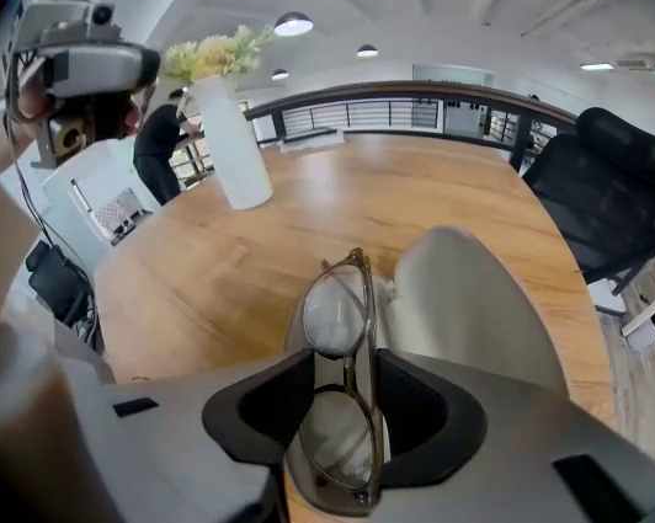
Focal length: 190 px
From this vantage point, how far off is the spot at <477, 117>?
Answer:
4030 millimetres
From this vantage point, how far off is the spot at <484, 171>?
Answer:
341 millimetres
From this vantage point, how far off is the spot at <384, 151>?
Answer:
490 millimetres
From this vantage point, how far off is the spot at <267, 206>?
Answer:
336 millimetres
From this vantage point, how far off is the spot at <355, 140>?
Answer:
633 millimetres
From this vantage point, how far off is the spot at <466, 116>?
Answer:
4228 millimetres
